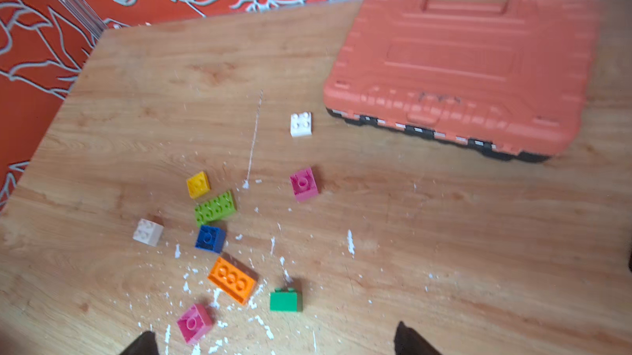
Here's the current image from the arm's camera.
Query: The green brick at x=218, y=208, relative to the gripper: left side or right side?
Result: left
Query: Is the blue brick at x=210, y=241 rightward of where the gripper currently is? Write 1 for yes and 0 for no.
Result: 0
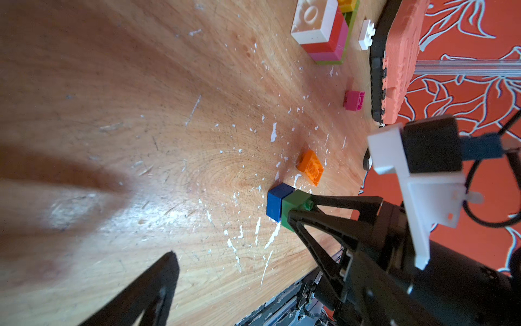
Query: The dark green lego brick at x=297, y=200, relative to the gripper: left side or right side?
Result: right
Query: Is the blue brick at x=283, y=189 rightward of where the gripper currently is? Write 1 for yes and 0 for no.
Result: 1
